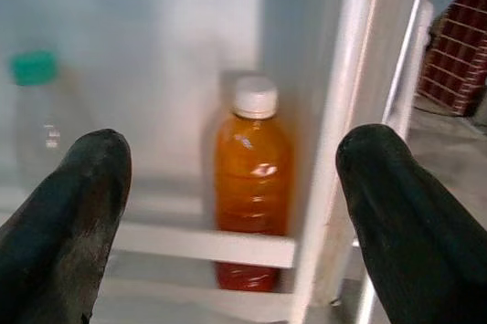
Would the white cap go between two walls 40 mm apart?
Answer:
yes
Give me the direct distance from the white cap located at <256, 92> to the orange juice bottle located at <254, 151>.
Answer:
39 mm
How far back from the lens is the orange juice bottle?
Answer:
243 mm
